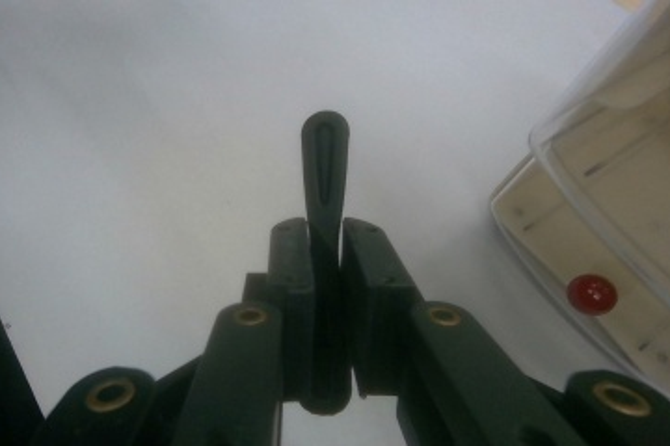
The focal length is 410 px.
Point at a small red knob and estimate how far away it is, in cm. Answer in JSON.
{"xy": [590, 290], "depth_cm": 16.6}
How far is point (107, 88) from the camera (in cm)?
28.5
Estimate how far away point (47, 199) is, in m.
0.246
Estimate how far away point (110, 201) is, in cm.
24.7
